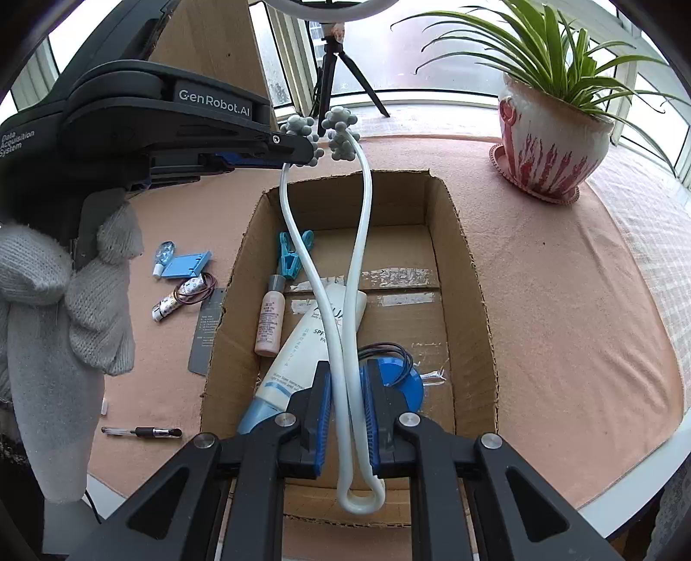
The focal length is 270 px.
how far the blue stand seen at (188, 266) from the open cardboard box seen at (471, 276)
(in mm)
around 297mm

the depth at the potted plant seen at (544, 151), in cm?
around 20.1cm

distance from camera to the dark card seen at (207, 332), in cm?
around 23.9cm

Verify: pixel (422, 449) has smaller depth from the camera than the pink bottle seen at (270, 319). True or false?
true

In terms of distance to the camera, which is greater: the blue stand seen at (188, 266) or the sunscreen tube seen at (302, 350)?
the blue stand

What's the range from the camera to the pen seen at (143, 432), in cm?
around 18.4cm

